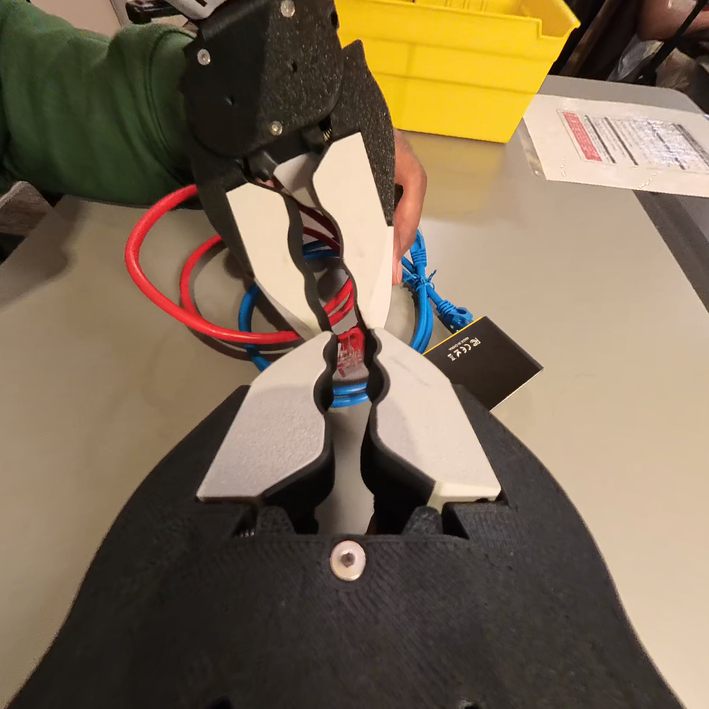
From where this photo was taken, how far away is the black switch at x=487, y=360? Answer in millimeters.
about 188 mm
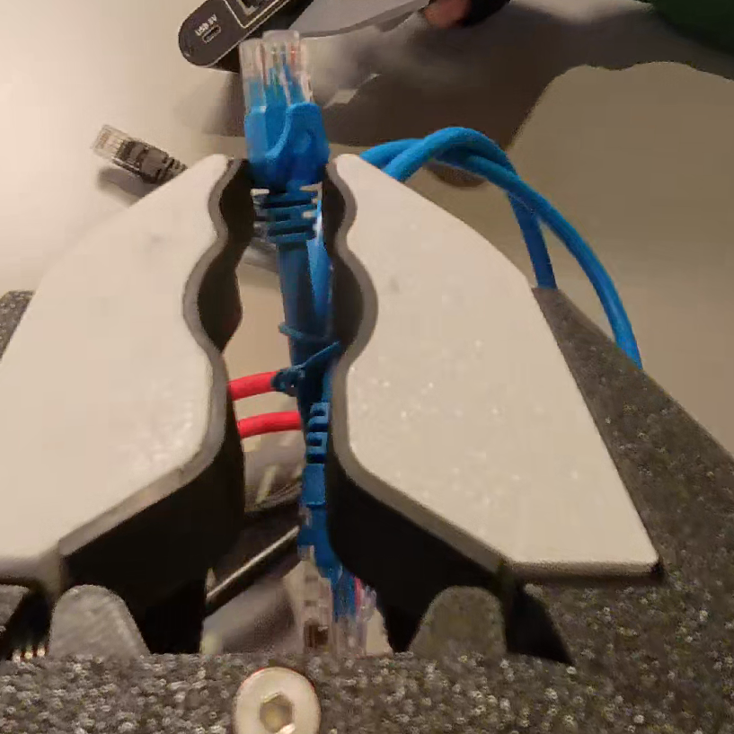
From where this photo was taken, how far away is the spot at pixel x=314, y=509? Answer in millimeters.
about 146 mm
